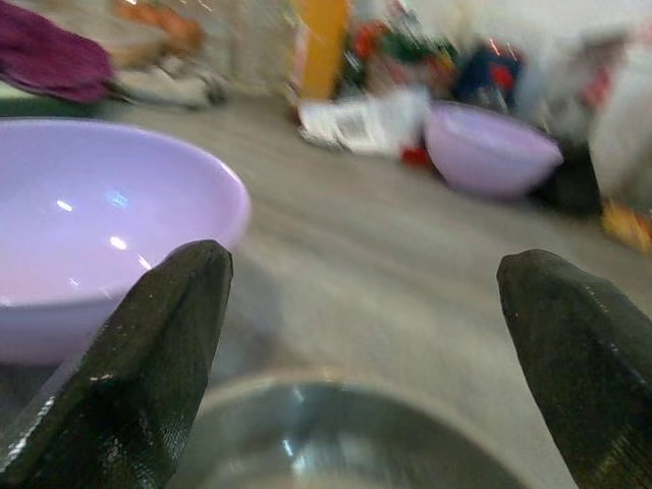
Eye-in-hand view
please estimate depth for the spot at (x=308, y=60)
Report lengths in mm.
471mm
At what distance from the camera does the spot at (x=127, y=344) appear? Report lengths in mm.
60mm
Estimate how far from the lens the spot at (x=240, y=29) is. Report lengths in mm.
550mm
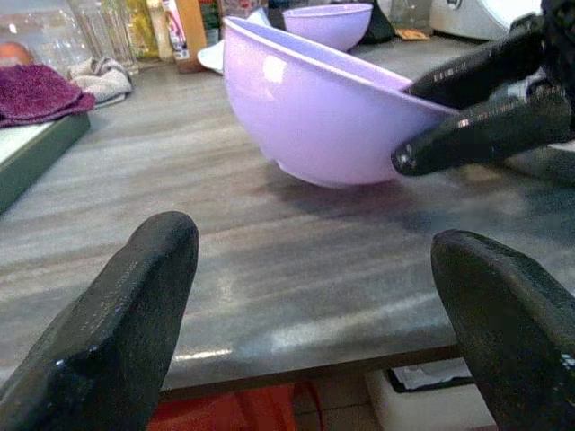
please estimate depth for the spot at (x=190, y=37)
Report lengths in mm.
530mm
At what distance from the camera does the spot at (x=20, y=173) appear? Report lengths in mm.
265mm
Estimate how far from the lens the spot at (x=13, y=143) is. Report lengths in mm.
293mm
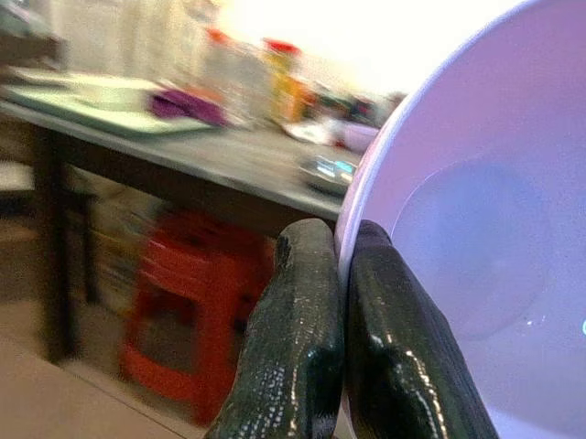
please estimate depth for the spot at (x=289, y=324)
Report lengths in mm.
58mm
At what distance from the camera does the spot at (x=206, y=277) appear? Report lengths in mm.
880mm
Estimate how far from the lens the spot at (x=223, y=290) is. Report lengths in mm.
891mm
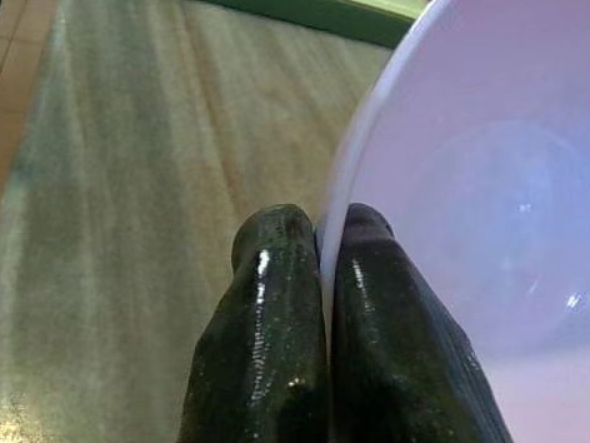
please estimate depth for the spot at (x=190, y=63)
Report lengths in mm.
245mm
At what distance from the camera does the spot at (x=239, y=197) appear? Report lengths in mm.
198mm
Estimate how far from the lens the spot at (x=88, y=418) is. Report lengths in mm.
134mm
